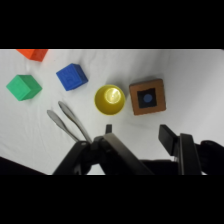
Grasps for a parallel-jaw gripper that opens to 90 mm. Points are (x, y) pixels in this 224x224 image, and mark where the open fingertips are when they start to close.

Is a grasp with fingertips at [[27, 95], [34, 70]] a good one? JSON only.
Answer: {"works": false, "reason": "finger_hits_object"}

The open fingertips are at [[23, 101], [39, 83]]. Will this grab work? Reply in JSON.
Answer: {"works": true}

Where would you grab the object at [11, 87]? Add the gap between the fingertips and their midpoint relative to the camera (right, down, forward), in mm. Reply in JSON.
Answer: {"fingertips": [[26, 101], [27, 73]], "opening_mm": 87, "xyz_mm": [-268, -81, 378]}

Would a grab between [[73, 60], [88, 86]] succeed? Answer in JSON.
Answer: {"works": true}

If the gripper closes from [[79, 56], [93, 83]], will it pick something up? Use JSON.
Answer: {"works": false, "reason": "misses"}

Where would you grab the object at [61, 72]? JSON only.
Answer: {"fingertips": [[64, 65], [83, 89]]}

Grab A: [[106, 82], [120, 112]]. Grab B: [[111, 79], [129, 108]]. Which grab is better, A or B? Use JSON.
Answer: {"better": "A", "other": "slips"}

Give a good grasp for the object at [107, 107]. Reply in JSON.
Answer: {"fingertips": [[97, 87], [122, 110]]}

